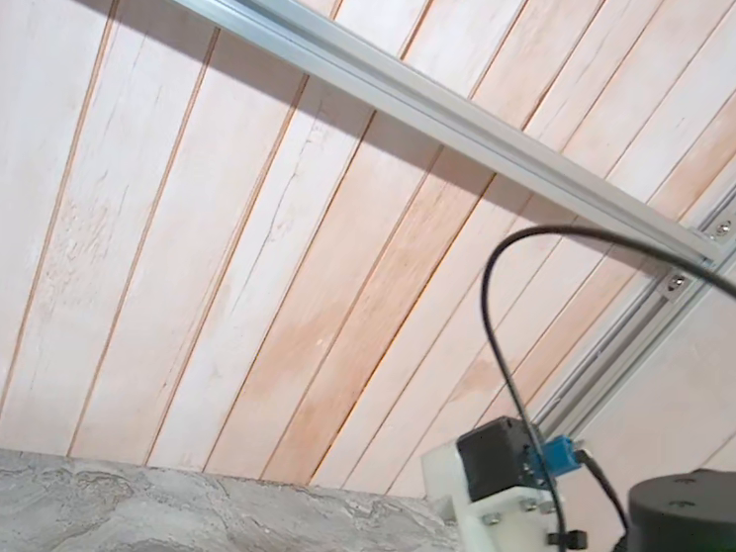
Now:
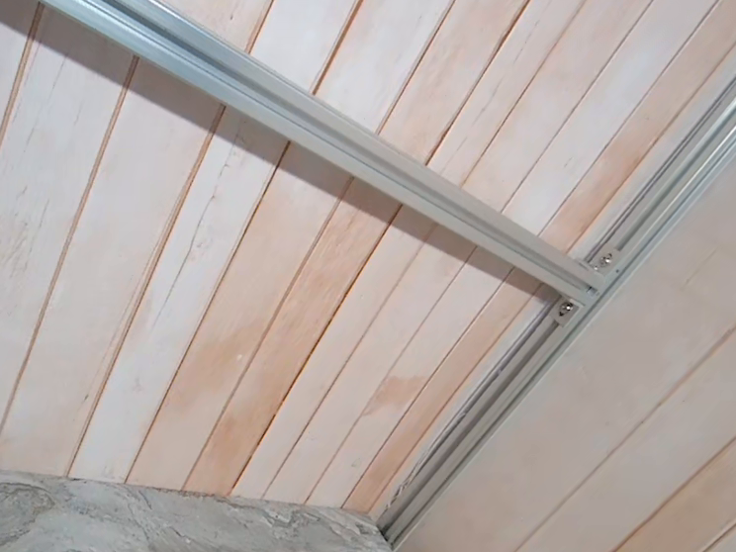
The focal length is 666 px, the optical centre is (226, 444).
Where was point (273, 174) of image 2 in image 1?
[357, 148]
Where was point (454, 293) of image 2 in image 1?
[550, 269]
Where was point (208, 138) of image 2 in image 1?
[289, 113]
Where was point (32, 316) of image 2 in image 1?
[111, 303]
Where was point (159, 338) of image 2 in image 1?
[238, 324]
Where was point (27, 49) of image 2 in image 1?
[107, 29]
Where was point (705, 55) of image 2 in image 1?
out of view
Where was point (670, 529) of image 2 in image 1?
out of view
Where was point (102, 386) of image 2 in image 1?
[180, 373]
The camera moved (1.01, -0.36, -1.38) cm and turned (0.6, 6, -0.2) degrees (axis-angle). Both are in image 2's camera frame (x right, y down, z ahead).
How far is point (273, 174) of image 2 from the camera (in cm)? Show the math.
In image 1: (357, 148)
Lens distortion: small, but non-square pixels can throw off triangulation
Depth by eye ≈ 55.0 cm
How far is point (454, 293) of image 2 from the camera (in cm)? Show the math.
In image 1: (550, 269)
Lens distortion: small, but non-square pixels can throw off triangulation
Depth by eye ≈ 72.1 cm
